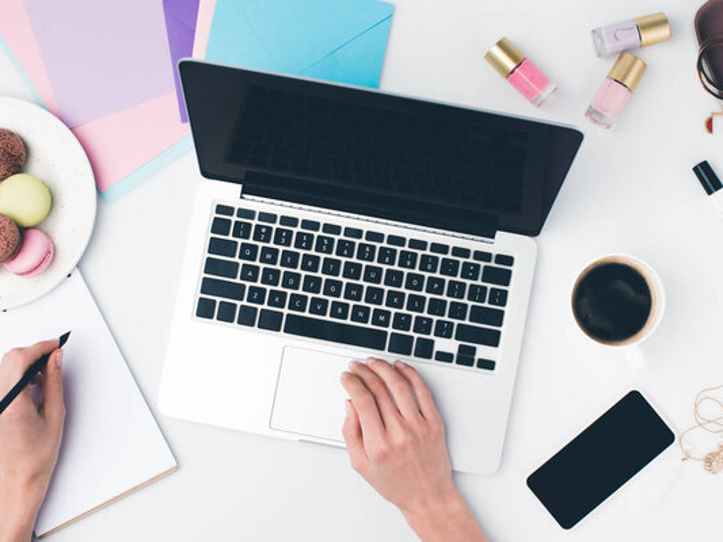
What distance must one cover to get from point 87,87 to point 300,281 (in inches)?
16.5

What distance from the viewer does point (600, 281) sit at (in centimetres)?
77

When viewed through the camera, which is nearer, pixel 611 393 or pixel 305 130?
pixel 305 130

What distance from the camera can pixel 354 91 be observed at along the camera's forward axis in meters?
0.61

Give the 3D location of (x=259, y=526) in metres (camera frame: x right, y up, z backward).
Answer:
(-0.14, -0.35, -0.80)

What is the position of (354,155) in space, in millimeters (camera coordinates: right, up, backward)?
(-8, 140, -702)

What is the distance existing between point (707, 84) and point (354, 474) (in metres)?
0.74

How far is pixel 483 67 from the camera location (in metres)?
0.83

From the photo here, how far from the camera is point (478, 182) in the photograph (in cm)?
72

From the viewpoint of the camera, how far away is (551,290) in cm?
81

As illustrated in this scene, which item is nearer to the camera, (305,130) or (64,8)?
(305,130)

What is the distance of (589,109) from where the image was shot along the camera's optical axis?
816 millimetres

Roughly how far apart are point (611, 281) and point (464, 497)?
354mm

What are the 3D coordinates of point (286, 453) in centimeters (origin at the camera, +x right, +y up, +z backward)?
(-10, -25, -80)

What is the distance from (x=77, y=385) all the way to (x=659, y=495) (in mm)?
817

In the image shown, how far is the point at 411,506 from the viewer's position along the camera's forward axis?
0.78m

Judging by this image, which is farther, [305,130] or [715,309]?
[715,309]

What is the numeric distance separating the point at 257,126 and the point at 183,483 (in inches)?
19.4

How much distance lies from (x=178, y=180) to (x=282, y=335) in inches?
10.5

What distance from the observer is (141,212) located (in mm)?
813

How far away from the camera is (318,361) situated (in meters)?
0.78
